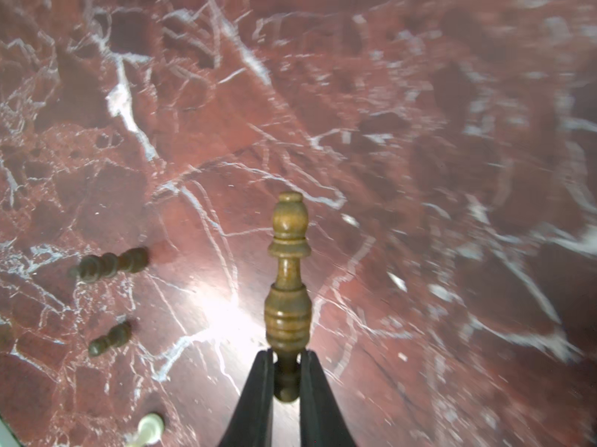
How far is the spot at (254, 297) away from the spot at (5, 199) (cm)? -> 23.1
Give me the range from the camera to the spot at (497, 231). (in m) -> 0.173
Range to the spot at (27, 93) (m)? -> 0.200
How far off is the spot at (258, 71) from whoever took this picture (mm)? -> 186
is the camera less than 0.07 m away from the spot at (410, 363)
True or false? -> False.
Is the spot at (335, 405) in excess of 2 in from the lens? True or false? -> True.
